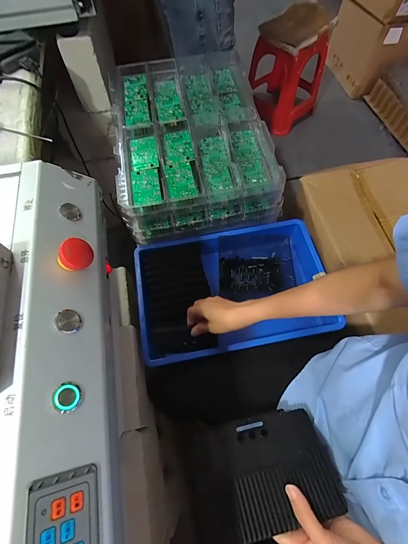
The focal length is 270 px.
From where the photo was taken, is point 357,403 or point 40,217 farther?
point 357,403

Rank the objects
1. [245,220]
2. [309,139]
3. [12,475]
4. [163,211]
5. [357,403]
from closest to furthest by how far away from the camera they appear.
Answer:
[12,475] → [357,403] → [163,211] → [245,220] → [309,139]

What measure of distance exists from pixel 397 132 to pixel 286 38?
733 mm

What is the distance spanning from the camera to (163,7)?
0.739m

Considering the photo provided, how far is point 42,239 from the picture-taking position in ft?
0.821

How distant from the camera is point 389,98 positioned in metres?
1.499

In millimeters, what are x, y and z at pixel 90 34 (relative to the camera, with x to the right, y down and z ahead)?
(-289, -607, 693)

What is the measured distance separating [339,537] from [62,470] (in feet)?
1.127

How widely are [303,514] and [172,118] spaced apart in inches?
30.60

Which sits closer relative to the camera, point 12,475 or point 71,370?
point 12,475

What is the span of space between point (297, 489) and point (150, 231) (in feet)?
1.775

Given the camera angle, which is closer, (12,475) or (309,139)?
(12,475)

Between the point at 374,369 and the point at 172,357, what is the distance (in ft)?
1.176

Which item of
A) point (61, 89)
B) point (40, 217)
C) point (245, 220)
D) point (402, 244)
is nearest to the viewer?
point (40, 217)

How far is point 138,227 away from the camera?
0.630 m

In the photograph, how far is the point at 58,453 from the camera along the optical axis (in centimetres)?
18.6

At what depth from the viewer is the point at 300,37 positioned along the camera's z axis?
3.855ft

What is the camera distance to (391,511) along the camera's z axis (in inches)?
12.20

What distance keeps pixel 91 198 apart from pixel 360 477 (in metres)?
0.485

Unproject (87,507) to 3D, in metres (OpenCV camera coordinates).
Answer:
(-0.078, 0.158, 0.182)

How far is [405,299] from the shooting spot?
0.381 meters

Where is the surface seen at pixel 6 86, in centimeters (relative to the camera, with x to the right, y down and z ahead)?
(-43.2, -40.4, 59.1)

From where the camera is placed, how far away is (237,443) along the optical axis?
0.403m
